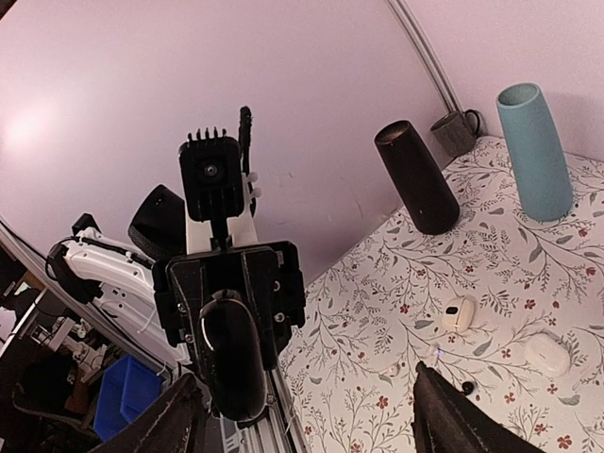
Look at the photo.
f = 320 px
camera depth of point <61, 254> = 357mm
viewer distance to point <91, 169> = 563mm
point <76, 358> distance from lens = 1030mm
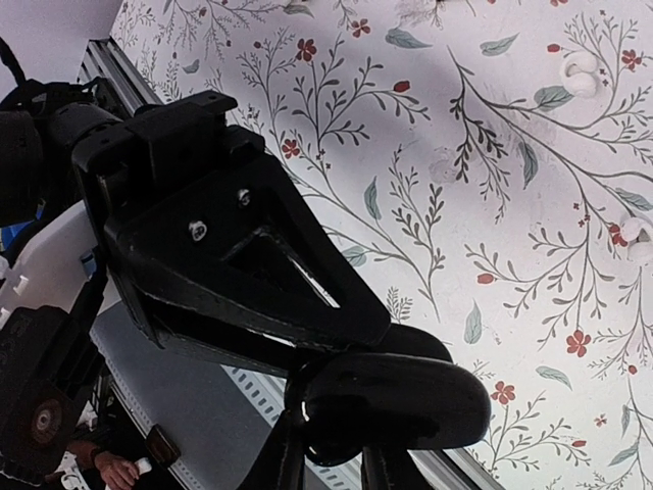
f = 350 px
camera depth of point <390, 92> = 210mm
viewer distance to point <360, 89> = 219mm
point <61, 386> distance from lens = 77mm
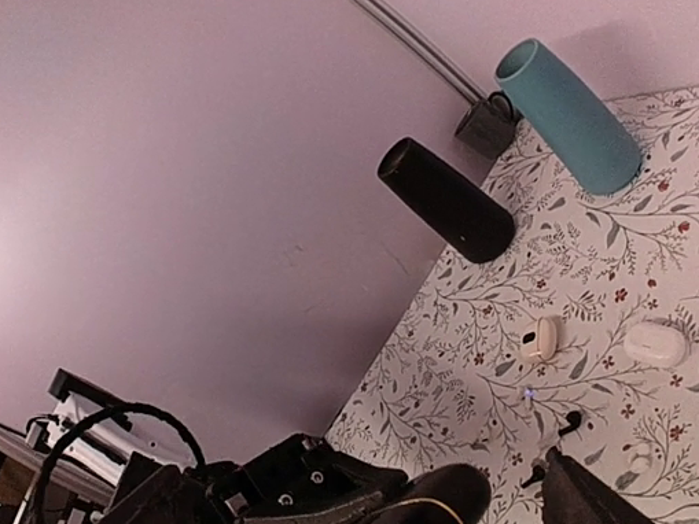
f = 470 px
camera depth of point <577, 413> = 413mm
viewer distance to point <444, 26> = 740mm
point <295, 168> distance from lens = 785mm
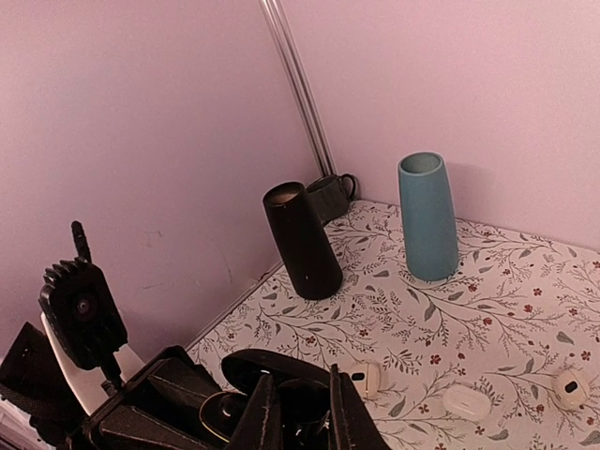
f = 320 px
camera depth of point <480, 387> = 347mm
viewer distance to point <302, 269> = 551mm
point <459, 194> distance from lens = 603mm
